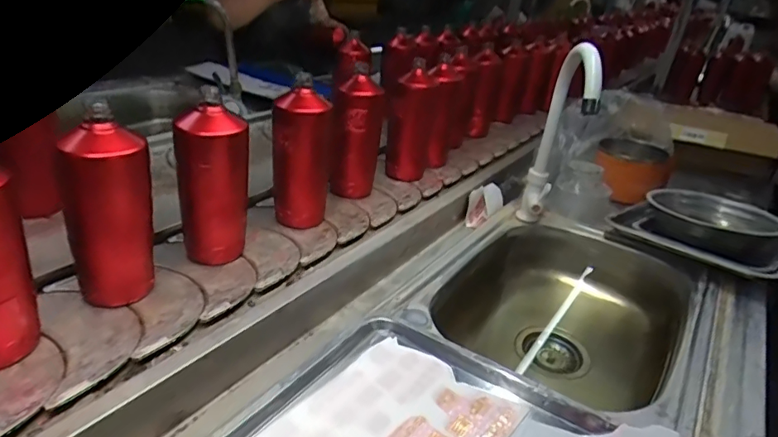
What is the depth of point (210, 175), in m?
0.60
